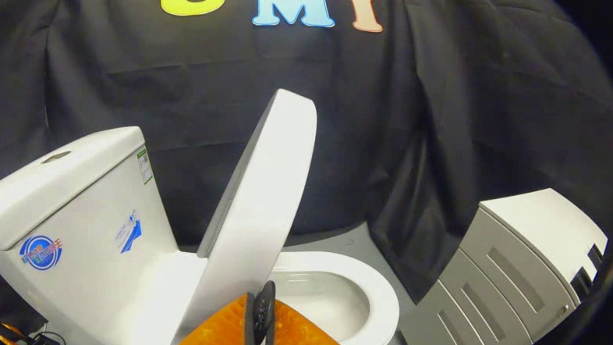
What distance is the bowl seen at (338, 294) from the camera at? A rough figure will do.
The estimated depth of the bowl seen at (338, 294) from the camera is 0.52 m.
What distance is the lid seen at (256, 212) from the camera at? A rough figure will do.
The estimated depth of the lid seen at (256, 212) from the camera is 0.13 m.
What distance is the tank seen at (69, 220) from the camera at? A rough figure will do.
The estimated depth of the tank seen at (69, 220) from the camera is 0.20 m.
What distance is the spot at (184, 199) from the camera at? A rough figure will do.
The estimated depth of the spot at (184, 199) from the camera is 1.07 m.
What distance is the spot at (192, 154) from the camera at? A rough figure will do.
The estimated depth of the spot at (192, 154) from the camera is 1.00 m.
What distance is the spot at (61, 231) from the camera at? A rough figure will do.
The estimated depth of the spot at (61, 231) from the camera is 0.18 m.
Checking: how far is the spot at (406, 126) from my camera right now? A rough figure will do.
Seen from the camera, the spot at (406, 126) lies at a depth of 1.20 m.
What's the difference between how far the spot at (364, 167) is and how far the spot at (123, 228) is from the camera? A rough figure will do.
Along the viewing axis, the spot at (364, 167) lies beyond the spot at (123, 228) by 0.99 m.
